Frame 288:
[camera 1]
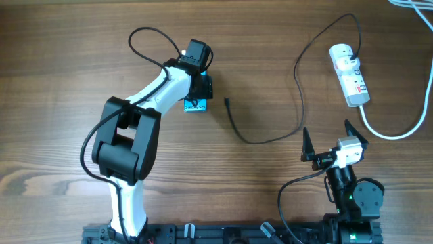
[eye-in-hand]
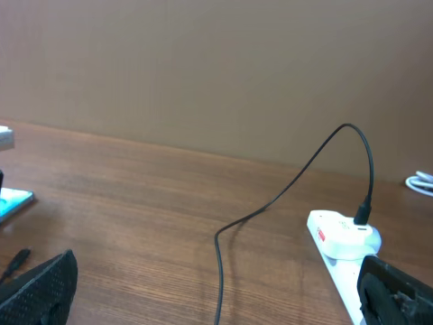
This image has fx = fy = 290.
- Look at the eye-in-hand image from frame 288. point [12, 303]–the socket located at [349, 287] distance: 32.0 cm
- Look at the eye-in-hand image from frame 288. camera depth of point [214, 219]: 42.0 cm
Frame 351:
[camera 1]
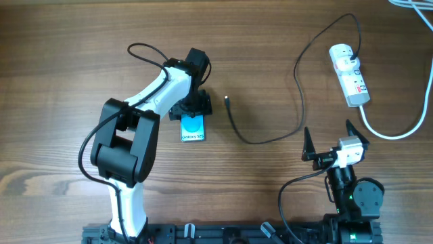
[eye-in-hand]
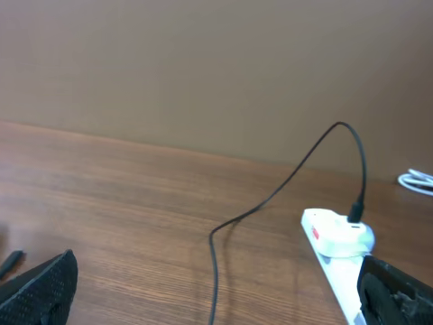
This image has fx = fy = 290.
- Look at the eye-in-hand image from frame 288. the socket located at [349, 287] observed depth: 30.6 cm
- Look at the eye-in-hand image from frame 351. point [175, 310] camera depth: 28.3 cm
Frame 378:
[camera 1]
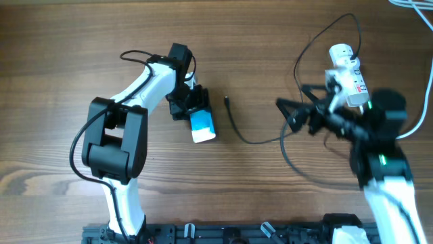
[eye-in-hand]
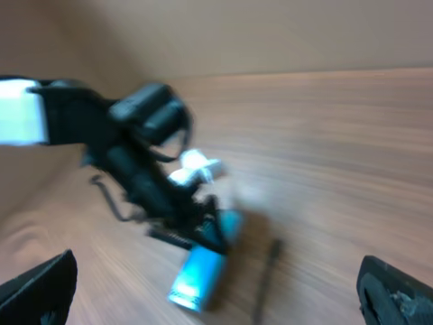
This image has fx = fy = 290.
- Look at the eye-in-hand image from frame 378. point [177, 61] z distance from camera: 87.5 cm
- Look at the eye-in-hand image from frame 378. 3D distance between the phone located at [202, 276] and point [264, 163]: 21.3 cm
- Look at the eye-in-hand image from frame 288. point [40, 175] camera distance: 47.5 cm
